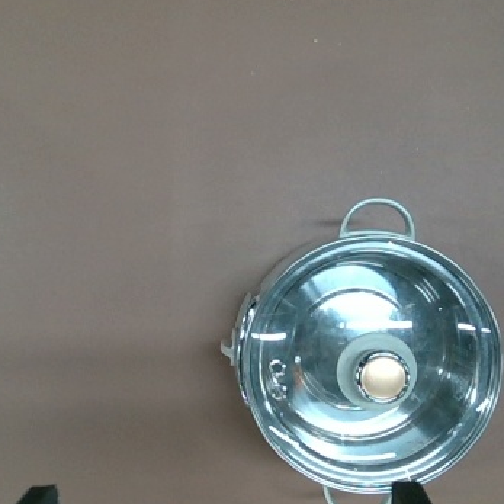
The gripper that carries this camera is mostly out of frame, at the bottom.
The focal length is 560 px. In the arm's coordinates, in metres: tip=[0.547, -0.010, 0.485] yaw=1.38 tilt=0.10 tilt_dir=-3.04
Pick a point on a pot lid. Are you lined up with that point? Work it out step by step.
Pot lid: at (371, 358)
Spot straight below the gripper: (259, 343)
Error right in the picture ≈ 0.094 m
Error up in the picture ≈ -0.006 m
Picture right, in the arm's axes = (cos(yaw), sin(yaw)) = (cos(1.38), sin(1.38)) = (0.190, 0.982)
Picture up, in the arm's axes = (-sin(yaw), cos(yaw)) = (-0.982, 0.190)
Move = error right × picture right + error up × picture up = 0.094 × (0.190, 0.982) + (-0.006) × (-0.982, 0.190) = (0.024, 0.091) m
Target = tip + move = (0.547, -0.010) + (0.024, 0.091) = (0.571, 0.081) m
Length of the move = √(0.024² + 0.091²) = 0.094 m
Lined up (within 0.02 m)? 0.094 ≥ 0.02, so no
